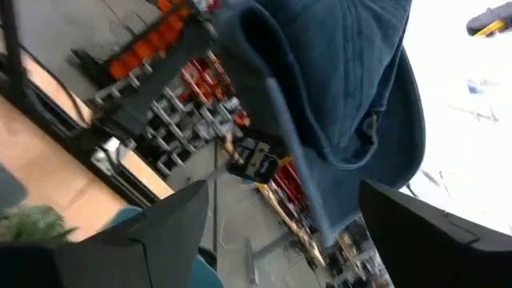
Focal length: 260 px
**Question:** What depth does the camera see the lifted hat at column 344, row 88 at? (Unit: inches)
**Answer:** 6.3

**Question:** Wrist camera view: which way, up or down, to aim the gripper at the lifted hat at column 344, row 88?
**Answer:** up

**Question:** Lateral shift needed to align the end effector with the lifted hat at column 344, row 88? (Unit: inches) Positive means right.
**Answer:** +1.7

